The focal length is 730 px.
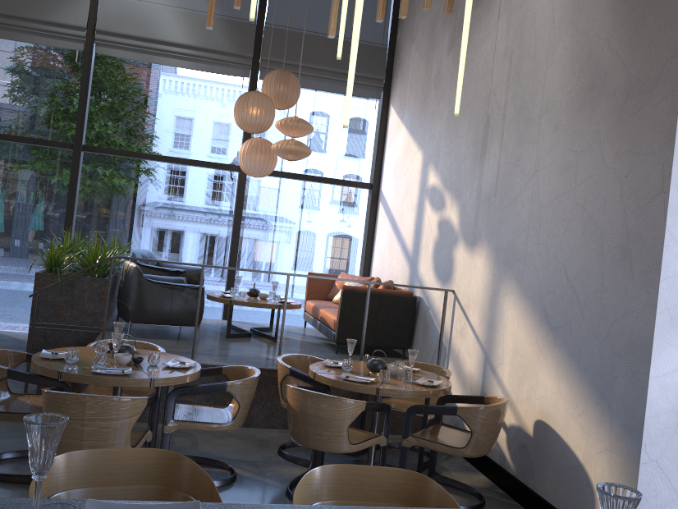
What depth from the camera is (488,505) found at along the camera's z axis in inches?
203

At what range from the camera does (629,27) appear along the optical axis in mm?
4515

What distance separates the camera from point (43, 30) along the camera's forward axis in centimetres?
900

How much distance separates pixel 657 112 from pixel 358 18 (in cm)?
203

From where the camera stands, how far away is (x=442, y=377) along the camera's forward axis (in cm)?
577

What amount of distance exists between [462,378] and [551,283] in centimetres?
169

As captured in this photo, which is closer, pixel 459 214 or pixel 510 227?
pixel 510 227

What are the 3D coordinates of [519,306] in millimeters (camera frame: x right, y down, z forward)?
(1393, 401, 5577)

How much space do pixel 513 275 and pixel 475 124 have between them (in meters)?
1.77

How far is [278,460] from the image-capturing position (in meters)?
5.65

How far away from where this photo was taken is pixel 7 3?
29.1 feet

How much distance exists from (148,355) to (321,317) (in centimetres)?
372

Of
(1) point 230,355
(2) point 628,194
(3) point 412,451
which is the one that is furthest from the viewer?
(1) point 230,355

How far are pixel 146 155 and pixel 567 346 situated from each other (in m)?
6.31

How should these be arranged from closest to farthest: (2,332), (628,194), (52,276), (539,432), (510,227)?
(628,194), (539,432), (510,227), (52,276), (2,332)

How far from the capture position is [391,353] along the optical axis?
8.25 metres

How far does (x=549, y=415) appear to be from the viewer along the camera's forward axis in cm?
499

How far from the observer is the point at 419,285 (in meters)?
7.94

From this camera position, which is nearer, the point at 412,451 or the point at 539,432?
the point at 539,432

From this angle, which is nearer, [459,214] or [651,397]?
[651,397]

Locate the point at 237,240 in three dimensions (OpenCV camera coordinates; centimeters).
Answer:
(-133, -18, 960)

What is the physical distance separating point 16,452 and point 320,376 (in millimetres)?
2149

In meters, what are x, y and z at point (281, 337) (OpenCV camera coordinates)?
(-0.52, 0.75, 6.60)
